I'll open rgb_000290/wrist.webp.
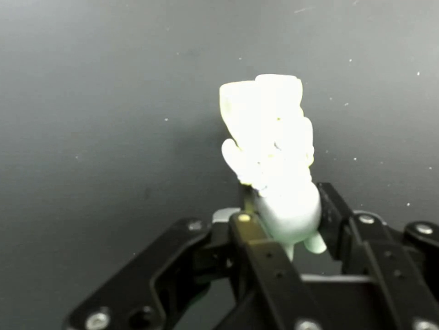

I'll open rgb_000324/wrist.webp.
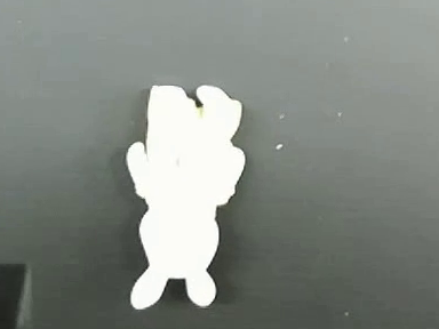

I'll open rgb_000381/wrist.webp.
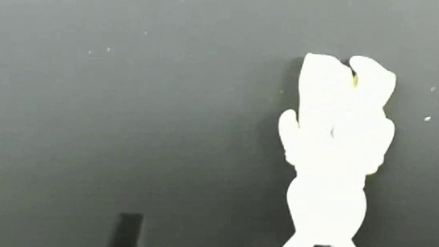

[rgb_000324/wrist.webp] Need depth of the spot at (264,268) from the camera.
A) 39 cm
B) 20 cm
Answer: A
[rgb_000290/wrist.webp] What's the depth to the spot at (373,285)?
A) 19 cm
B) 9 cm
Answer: B
